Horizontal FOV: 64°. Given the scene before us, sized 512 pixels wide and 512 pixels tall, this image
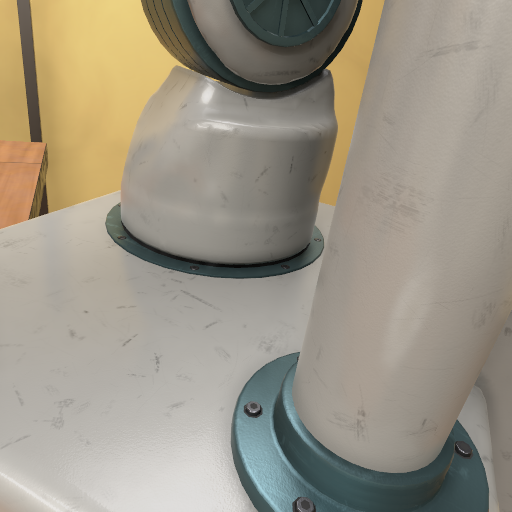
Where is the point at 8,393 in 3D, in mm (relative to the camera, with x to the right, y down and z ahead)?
(-90, 50, 149)

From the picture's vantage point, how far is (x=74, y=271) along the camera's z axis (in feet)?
0.75

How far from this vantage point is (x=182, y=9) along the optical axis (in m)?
0.20

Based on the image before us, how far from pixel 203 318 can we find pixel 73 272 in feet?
0.27

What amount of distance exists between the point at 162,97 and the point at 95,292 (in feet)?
0.45

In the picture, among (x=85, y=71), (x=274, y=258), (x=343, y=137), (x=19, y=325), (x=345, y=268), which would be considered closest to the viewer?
(x=345, y=268)

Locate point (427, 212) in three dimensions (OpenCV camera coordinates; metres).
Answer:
(0.036, -0.009, 0.087)

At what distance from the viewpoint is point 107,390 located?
0.514 feet

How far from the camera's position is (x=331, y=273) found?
112 mm

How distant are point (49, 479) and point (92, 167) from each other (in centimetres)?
199.2

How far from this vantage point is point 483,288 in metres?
0.09

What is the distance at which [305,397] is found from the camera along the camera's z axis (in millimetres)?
128

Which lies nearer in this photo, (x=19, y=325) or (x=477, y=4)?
(x=477, y=4)

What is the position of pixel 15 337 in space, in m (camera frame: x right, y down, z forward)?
(-0.103, 0.035, 0.175)

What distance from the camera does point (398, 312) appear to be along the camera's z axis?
0.319 ft

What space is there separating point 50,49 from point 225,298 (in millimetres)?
1857

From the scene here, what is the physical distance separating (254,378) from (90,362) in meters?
0.07

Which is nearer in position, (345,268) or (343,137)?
(345,268)

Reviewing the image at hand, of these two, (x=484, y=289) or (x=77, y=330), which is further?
(x=77, y=330)

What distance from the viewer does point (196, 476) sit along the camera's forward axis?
0.428 feet

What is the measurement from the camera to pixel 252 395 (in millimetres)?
155

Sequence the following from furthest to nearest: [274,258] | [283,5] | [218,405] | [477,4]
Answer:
[274,258] > [283,5] > [218,405] > [477,4]
